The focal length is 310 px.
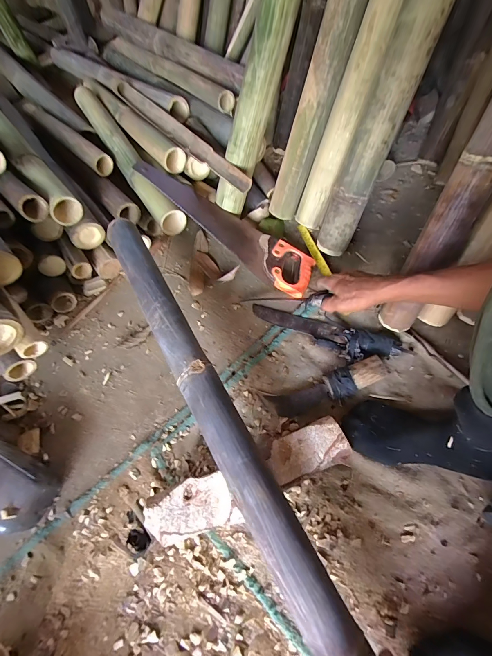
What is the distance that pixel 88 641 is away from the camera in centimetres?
44.0

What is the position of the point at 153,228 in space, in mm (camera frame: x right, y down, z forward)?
(-241, -258, 798)

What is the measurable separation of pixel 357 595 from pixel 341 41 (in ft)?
2.989

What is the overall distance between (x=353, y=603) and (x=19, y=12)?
8.585ft

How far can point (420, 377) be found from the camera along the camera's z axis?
0.588 metres

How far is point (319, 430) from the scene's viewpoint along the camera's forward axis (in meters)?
0.504

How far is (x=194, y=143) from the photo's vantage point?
75.2 cm

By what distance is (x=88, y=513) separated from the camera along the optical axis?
517 millimetres

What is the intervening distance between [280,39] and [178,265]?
19.20 inches

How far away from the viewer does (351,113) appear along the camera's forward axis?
23.91 inches

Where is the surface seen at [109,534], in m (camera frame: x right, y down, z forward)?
(-0.222, 0.335, 0.501)

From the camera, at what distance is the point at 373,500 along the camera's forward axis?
499mm

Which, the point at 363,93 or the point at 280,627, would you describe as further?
the point at 363,93

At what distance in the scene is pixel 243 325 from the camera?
0.683 m

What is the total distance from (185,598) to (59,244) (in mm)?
726

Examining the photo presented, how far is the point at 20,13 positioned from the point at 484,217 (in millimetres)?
2347

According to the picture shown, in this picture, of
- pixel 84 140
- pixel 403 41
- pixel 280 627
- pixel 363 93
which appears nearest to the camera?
pixel 280 627

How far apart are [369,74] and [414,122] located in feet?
1.724

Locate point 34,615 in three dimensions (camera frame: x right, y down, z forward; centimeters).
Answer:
(-31.4, 42.6, 45.7)

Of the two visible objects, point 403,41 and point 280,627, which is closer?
point 280,627

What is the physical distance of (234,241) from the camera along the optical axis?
708 mm

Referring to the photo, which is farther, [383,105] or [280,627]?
[383,105]

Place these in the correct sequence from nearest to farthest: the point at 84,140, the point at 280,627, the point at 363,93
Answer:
1. the point at 280,627
2. the point at 363,93
3. the point at 84,140
